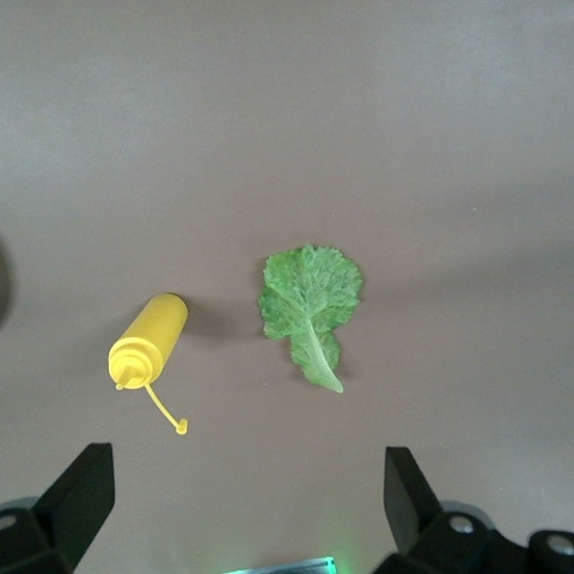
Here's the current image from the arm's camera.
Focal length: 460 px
To reach the close yellow plastic squeeze bottle at (141, 352) starting at the leaf at (309, 298), which would be the wrong way to move in the image, right or left?
Right.

A hand reaching in from which edge of the photo is less likely to knock the close yellow plastic squeeze bottle at (141, 352), left or right?
Right.

